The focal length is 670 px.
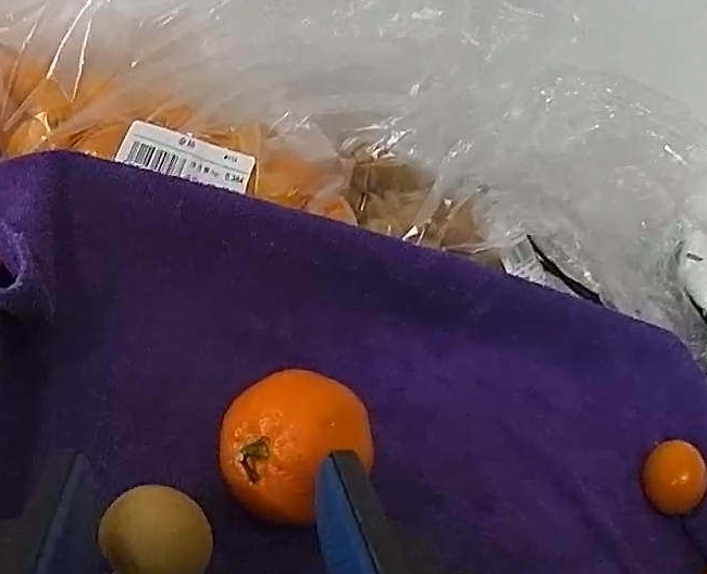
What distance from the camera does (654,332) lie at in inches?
13.08

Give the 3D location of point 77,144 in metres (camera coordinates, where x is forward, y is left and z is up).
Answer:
(0.257, 0.113, 0.061)

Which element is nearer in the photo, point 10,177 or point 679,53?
point 10,177

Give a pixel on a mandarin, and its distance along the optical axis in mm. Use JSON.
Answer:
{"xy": [292, 440], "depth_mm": 165}

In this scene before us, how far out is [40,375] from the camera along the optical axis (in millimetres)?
176

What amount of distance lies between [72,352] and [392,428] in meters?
0.113

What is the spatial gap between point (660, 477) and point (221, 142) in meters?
0.243

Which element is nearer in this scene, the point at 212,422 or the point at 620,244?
the point at 212,422

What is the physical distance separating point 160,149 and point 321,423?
15.5 centimetres

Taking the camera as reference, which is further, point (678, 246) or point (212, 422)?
point (678, 246)

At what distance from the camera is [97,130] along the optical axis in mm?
264

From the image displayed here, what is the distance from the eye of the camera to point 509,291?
0.298 meters

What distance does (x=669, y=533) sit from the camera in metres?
0.259

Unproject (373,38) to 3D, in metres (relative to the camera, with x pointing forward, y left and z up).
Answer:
(0.331, -0.014, 0.128)

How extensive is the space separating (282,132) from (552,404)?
0.177m

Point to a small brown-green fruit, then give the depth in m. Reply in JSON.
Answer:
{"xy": [156, 540], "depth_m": 0.136}

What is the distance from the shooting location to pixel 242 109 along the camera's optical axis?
305 mm

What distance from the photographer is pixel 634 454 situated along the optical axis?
29.1 cm

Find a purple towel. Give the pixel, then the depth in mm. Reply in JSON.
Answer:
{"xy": [433, 326], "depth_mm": 285}

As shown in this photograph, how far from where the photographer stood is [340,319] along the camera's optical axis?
0.265 m
